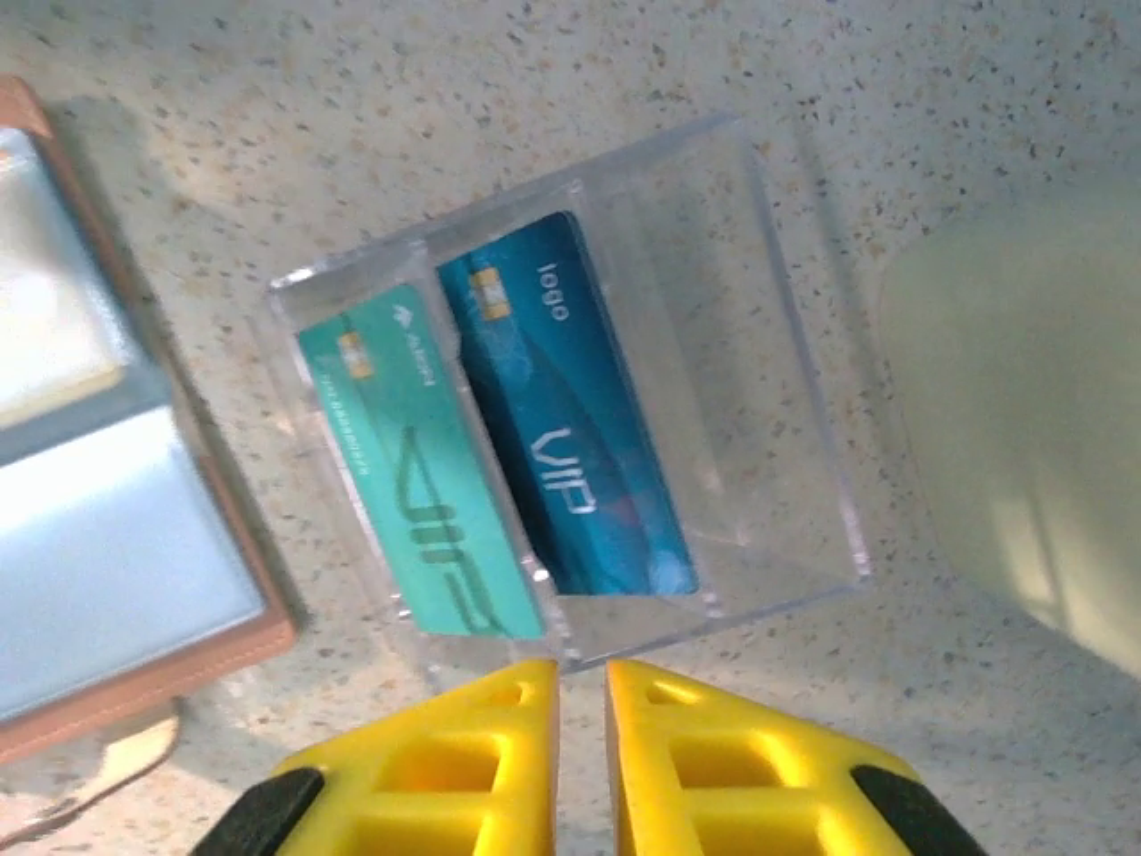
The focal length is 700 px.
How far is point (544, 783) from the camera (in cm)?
6.5
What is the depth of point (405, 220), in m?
0.19
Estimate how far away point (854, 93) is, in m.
0.20
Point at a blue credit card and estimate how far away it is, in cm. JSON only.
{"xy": [541, 355], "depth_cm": 15.2}
